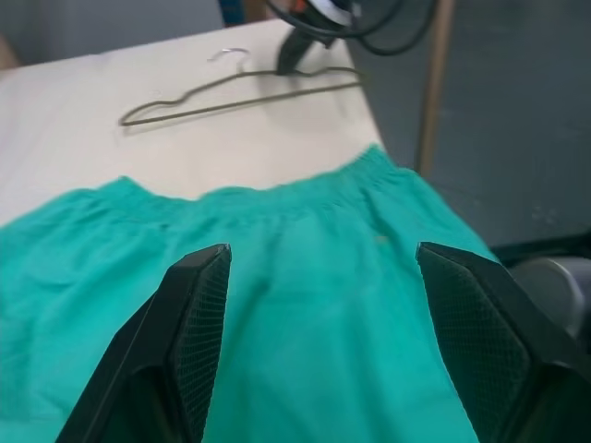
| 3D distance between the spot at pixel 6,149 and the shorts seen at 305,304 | 0.430 metres |
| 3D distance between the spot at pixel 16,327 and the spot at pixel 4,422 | 0.063 metres |
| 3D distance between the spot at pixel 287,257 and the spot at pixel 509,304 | 0.171 metres |
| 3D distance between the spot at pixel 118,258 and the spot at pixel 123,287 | 0.022 metres |
